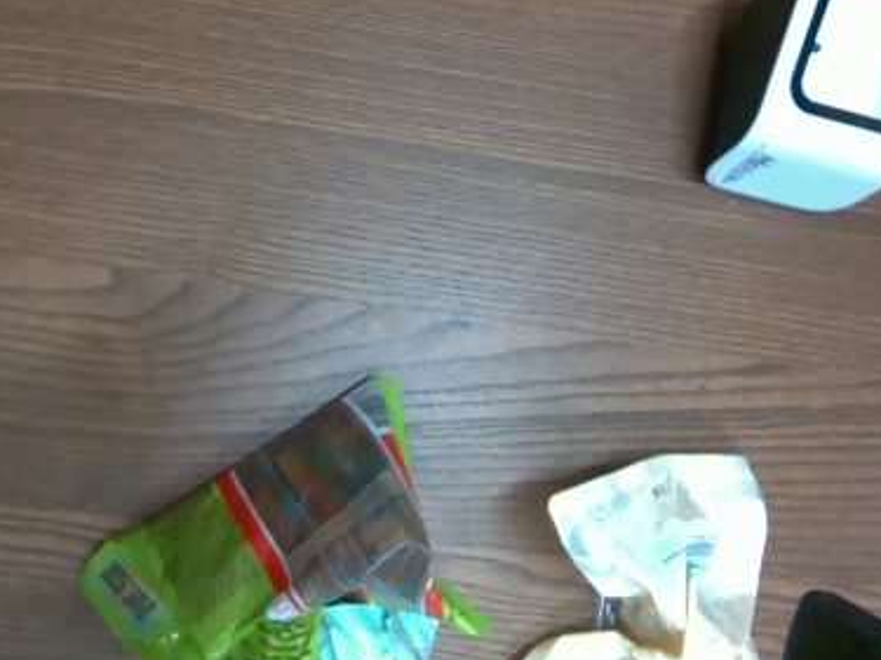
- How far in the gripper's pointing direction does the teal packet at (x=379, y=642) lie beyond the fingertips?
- 0.182 m.
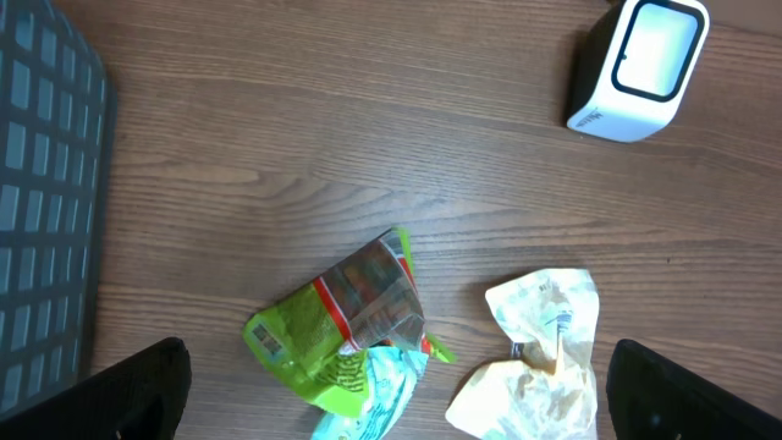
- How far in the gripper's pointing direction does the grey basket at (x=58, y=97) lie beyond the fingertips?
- 0.212 m.
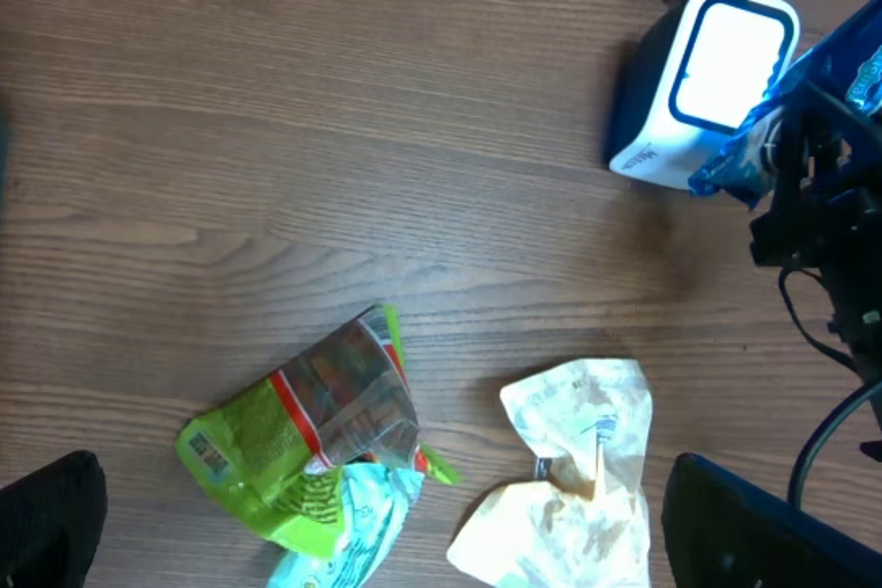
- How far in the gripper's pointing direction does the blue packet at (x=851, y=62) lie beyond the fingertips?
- 0.247 m.
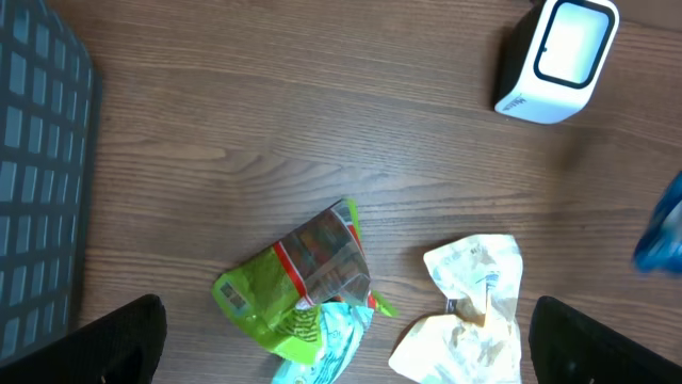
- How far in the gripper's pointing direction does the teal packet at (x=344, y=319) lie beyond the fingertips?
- 0.181 m.
